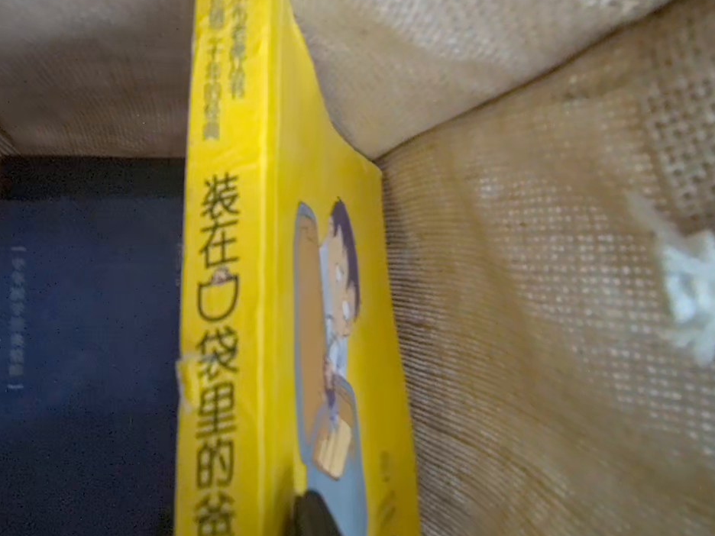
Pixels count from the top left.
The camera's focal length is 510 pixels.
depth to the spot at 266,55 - 0.079 m
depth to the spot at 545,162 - 0.122 m
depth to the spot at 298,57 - 0.096 m
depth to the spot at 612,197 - 0.109 m
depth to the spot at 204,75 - 0.079 m
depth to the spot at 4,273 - 0.163 m
